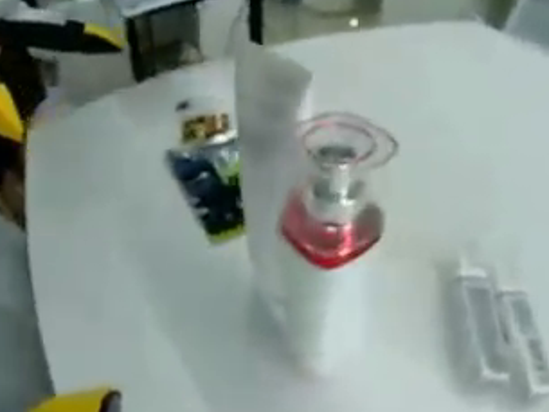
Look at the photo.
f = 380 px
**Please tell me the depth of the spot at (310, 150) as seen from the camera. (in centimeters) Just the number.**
14.4

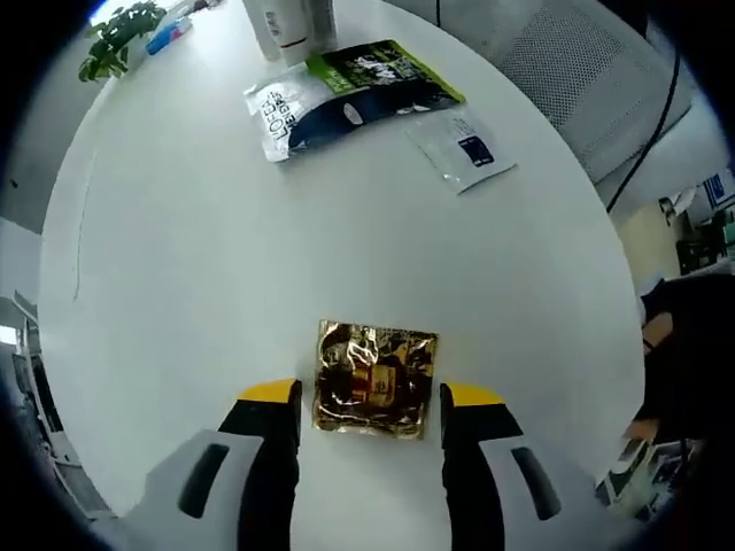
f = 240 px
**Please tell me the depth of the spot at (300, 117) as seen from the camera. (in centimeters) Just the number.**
14.4

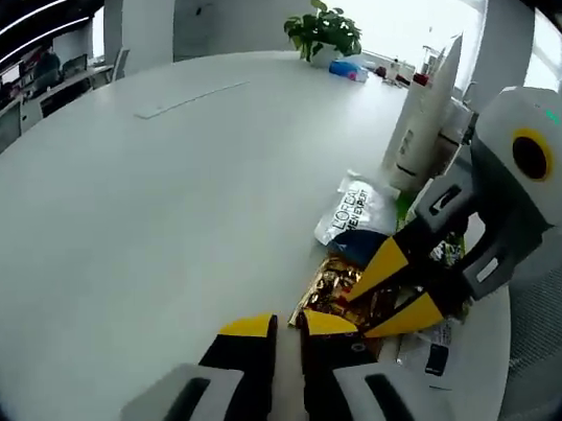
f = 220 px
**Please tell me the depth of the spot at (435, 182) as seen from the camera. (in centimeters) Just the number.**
11.6

